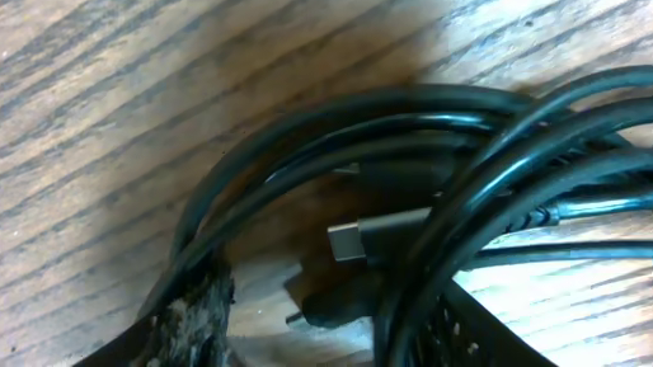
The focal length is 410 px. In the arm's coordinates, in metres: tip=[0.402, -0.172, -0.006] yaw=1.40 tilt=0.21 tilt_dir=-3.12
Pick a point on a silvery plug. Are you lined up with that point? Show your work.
Silvery plug: pixel (365, 239)
Where the gripper would land: (323, 285)
Gap right in the picture ≈ 0.009 m
Gap up in the picture ≈ 0.015 m
Picture right, in the arm's axes = (cos(yaw), sin(yaw)) = (cos(1.40), sin(1.40)) = (0.170, 0.985)
Picture up, in the arm's axes = (-sin(yaw), cos(yaw)) = (-0.985, 0.170)
Move = gap right * picture right + gap up * picture up = 0.009 * (0.170, 0.985) + 0.015 * (-0.985, 0.170) = (-0.013, 0.011) m
Target = tip + move = (0.402, -0.172) + (-0.013, 0.011) = (0.389, -0.161) m
Length of the move = sqrt((-0.013)^2 + 0.011^2) = 0.017 m
Lined up (within 0.02 m)? 0.017 < 0.02, so yes
